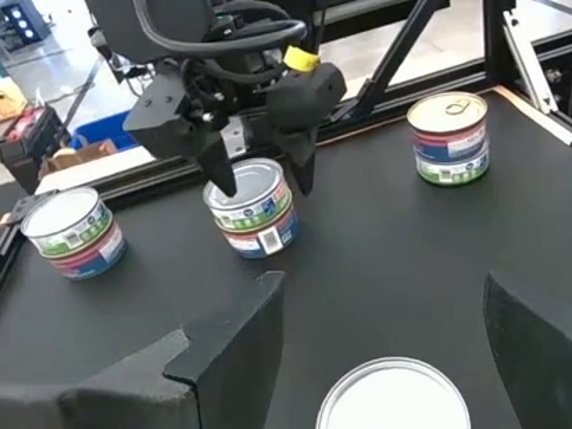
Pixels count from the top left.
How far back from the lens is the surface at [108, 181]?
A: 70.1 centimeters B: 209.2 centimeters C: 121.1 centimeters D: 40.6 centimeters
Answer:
A: 70.1 centimeters
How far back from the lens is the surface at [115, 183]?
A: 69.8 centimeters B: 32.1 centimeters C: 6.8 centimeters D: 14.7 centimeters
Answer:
A: 69.8 centimeters
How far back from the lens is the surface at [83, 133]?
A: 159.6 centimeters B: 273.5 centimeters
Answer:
B: 273.5 centimeters
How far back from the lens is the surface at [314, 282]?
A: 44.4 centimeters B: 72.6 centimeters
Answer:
A: 44.4 centimeters
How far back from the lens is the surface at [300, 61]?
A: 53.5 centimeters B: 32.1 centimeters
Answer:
B: 32.1 centimeters
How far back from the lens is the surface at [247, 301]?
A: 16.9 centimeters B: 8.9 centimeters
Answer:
B: 8.9 centimeters
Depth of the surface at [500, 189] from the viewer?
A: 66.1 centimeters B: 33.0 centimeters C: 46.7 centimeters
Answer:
C: 46.7 centimeters
